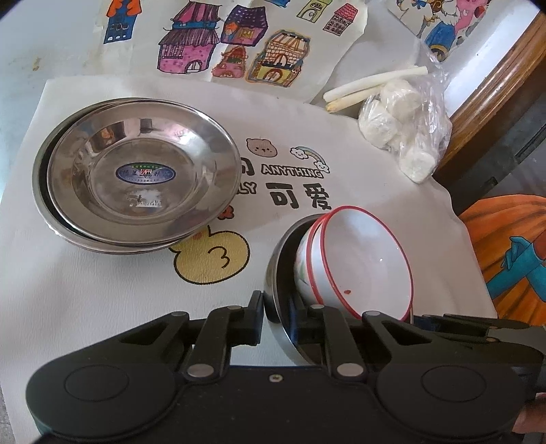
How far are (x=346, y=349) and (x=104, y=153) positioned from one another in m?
0.221

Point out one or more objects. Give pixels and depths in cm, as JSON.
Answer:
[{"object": "white printed cloth", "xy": [375, 191], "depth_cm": 35.6}, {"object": "pale sticks", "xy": [371, 85], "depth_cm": 40.0}]

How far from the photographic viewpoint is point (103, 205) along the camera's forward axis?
0.153 meters

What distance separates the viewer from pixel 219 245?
196mm

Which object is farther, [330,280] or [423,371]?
[330,280]

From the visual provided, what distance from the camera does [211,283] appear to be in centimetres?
17.6

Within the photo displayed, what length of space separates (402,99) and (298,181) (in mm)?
277

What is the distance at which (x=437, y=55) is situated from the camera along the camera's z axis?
36.5cm

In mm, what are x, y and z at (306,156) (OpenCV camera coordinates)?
(40, -103, 318)

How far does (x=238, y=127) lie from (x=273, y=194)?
10.5 cm

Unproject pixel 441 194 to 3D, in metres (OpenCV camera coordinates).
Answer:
(0.382, -0.094, 0.493)

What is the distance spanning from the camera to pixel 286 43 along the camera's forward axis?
299mm

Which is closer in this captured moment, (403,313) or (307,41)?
(403,313)

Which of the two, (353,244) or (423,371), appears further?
(353,244)

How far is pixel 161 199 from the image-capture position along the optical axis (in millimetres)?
180

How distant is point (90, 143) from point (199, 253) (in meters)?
0.136

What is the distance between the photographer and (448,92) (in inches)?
18.23

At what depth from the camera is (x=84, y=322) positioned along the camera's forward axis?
4.69 inches
